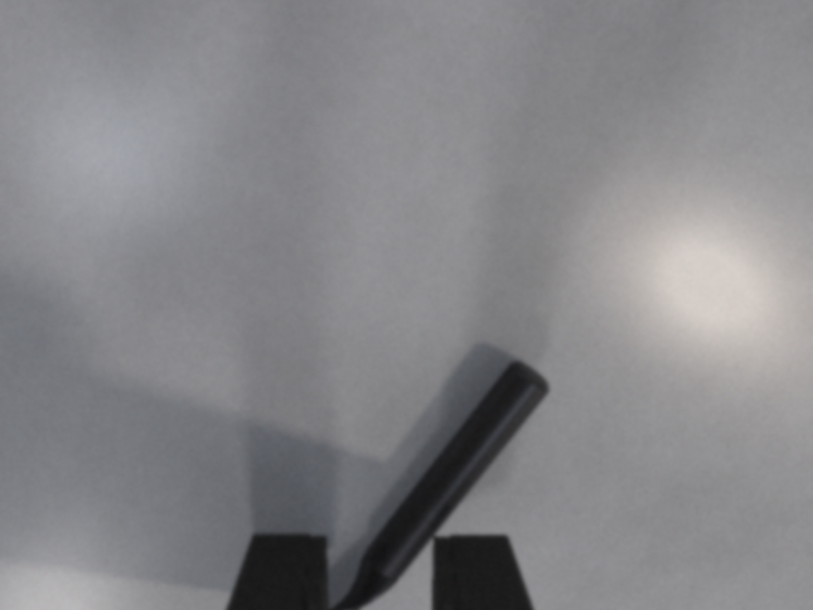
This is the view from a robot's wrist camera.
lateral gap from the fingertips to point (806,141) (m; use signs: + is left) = -0.060
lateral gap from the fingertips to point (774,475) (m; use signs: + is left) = -0.070
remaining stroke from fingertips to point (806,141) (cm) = 1.4
